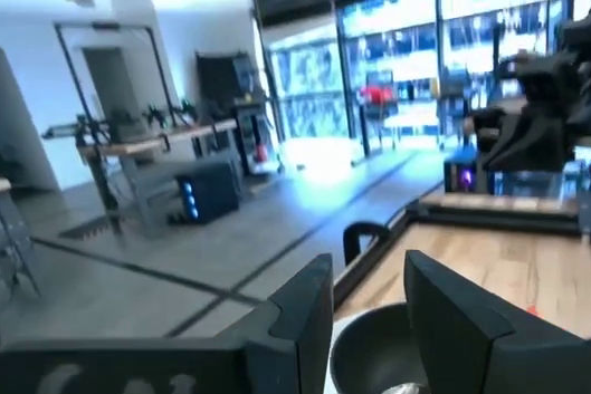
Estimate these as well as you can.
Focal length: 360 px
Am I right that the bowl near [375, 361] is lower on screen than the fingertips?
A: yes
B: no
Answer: A
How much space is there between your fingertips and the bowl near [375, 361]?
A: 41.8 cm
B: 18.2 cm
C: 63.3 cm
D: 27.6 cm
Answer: D
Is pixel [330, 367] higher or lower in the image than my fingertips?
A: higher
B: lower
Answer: B
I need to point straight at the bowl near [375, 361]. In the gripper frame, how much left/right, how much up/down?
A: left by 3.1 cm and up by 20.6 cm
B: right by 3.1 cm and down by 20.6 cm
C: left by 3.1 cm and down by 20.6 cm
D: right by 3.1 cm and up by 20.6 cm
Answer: B
